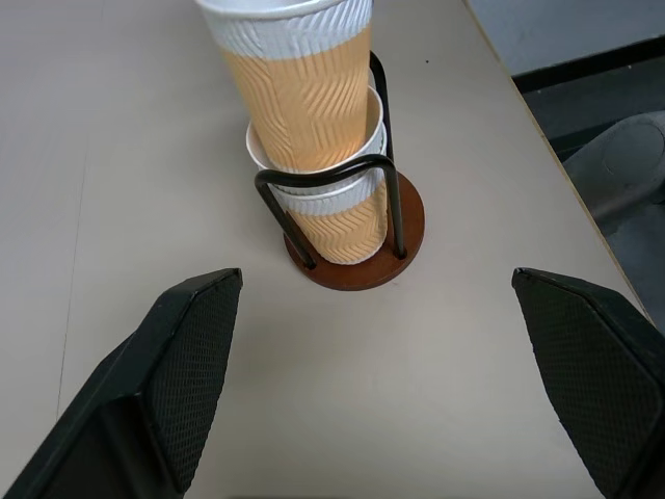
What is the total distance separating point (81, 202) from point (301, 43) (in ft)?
1.034

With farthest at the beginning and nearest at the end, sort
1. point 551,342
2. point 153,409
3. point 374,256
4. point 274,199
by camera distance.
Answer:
point 374,256
point 274,199
point 551,342
point 153,409

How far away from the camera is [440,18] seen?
1.258ft

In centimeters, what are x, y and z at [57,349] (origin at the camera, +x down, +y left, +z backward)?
(7.5, 20.8, -30.5)

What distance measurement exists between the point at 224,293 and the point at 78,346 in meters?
0.274

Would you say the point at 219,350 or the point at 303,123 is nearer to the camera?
the point at 219,350

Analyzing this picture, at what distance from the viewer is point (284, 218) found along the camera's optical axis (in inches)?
8.73

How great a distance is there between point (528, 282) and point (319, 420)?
19.3 cm

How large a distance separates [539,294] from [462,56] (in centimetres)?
33.1

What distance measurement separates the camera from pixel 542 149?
31.1cm

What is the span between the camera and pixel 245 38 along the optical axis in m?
0.131

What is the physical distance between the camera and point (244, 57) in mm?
139

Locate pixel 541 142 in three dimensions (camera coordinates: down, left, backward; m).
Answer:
(-0.084, -0.162, -0.313)

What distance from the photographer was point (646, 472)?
2.42 inches

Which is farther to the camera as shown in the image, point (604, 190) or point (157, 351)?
point (604, 190)

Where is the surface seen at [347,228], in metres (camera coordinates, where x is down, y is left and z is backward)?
(-0.013, -0.008, -0.227)

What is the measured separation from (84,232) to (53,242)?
3.0cm

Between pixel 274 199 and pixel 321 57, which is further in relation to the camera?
pixel 274 199

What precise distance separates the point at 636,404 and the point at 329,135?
137mm

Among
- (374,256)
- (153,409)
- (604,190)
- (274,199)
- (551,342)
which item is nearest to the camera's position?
(153,409)

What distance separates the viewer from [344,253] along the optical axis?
25.9 centimetres

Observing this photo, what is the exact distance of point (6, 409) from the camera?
293 mm

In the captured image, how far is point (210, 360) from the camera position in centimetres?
8.3
